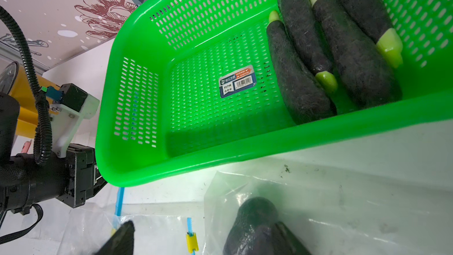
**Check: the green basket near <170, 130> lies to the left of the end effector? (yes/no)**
Yes

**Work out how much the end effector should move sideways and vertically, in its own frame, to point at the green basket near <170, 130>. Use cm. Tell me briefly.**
Go 5.6cm left and 7.1cm down.

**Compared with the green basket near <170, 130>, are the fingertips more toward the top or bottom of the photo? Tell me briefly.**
The fingertips are nearer the bottom of the photo than the green basket near <170, 130>.

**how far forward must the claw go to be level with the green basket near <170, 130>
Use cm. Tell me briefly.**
22.1cm in the pointing direction.

